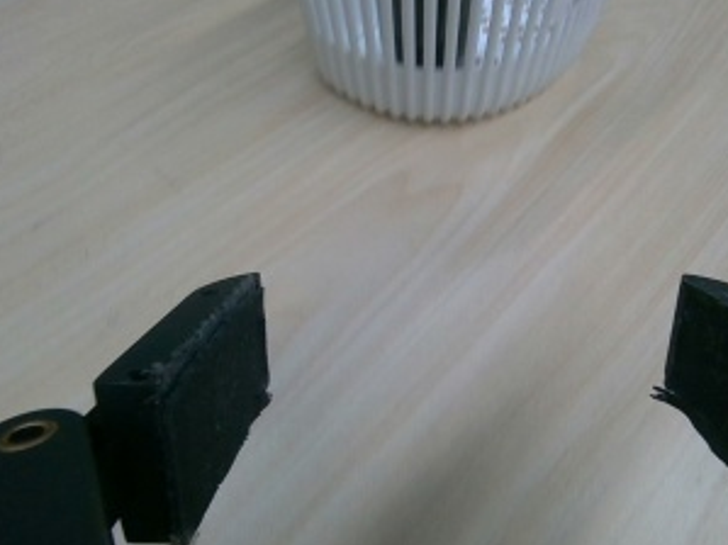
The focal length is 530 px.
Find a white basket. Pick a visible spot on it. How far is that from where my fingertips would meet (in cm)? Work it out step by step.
Where the fingertips would meet: pixel (469, 298), depth: about 11.2 cm
White basket: pixel (490, 30), depth: about 19.1 cm
Ahead = object depth - fingertip depth = 19.1 - 11.2 = 7.9 cm
Right of the fingertips: about 1.5 cm
Down from the fingertips: about -9.3 cm
Straight-line distance = sqrt(ahead^2 + right^2 + down^2) = sqrt(7.9^2 + 1.5^2 + (-9.3)^2) = 12.3 cm
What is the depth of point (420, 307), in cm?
18.4
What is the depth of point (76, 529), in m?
0.048
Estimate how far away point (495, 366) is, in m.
0.173
